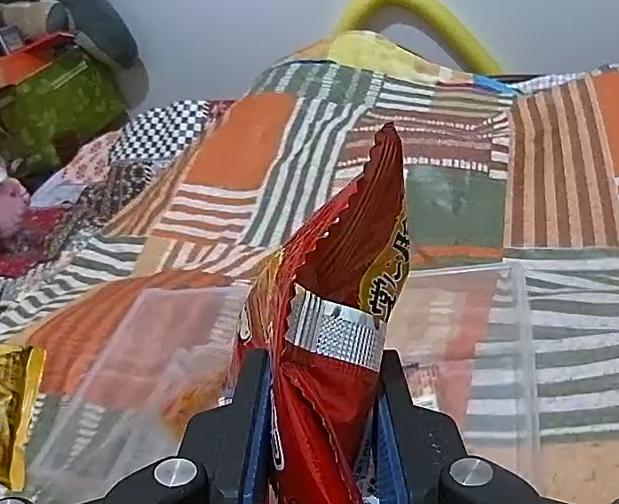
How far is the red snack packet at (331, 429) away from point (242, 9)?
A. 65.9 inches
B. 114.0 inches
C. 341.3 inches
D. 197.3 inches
A.
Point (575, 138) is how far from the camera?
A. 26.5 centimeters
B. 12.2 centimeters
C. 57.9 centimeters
C.
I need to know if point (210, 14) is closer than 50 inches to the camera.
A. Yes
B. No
B.
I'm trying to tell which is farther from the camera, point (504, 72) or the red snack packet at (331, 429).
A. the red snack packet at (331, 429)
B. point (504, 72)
B.
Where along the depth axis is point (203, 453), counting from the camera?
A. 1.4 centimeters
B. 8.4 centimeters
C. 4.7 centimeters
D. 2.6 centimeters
B.
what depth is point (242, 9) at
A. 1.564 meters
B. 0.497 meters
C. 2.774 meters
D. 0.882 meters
A.
